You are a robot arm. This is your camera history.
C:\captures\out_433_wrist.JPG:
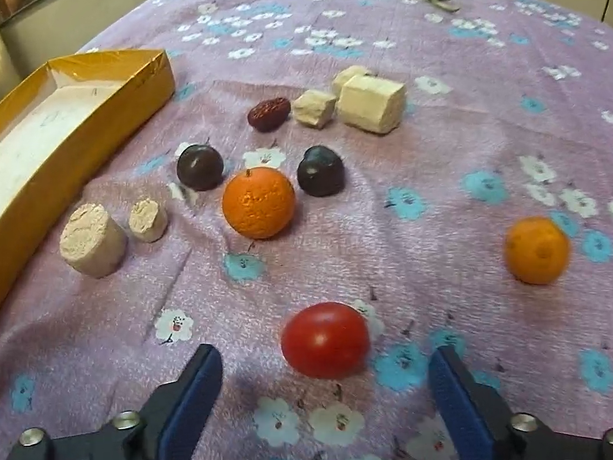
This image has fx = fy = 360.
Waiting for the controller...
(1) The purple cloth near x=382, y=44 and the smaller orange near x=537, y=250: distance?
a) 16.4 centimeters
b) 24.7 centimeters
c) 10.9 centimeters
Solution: b
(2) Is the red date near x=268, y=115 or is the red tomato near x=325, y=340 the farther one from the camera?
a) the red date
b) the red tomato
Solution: a
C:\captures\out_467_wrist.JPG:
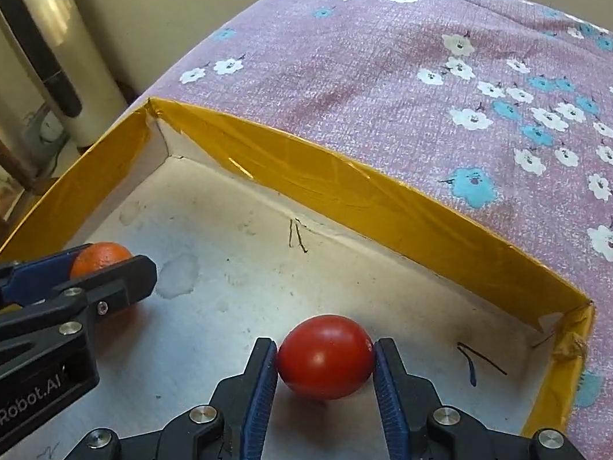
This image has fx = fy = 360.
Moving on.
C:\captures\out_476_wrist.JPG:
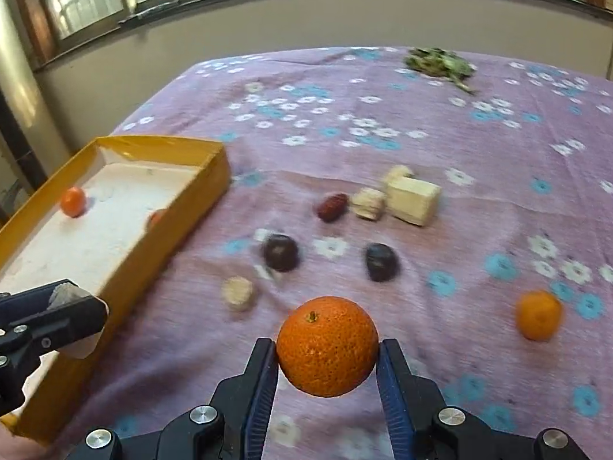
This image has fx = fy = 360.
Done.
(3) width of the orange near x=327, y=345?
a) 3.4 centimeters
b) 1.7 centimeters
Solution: a
